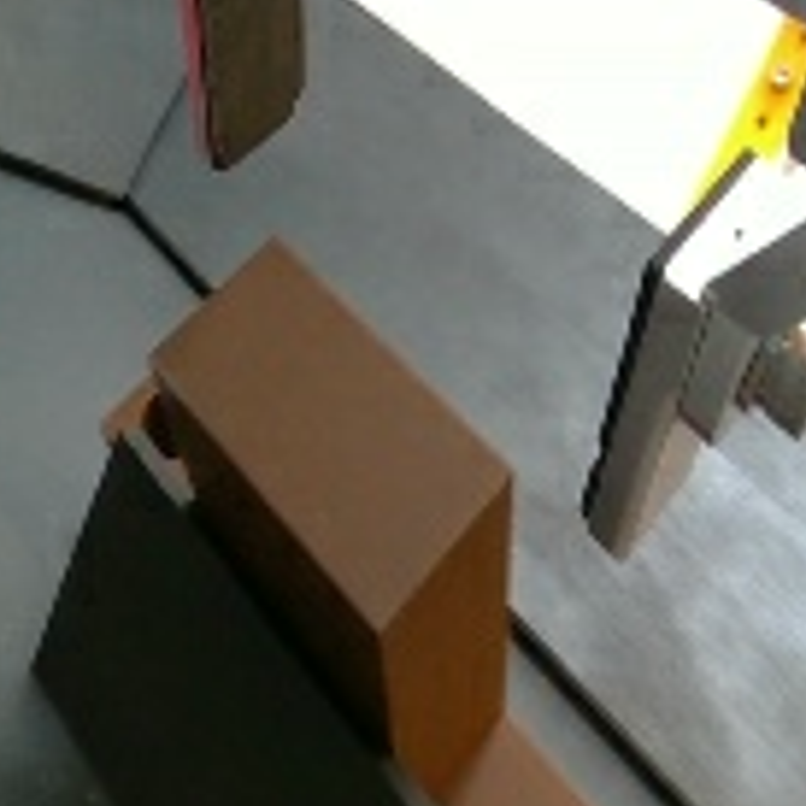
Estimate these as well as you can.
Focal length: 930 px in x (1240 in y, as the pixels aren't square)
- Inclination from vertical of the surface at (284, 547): 47 degrees
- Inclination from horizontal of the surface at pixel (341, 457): 51 degrees
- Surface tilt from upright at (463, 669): 1 degree
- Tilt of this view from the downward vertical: 79 degrees
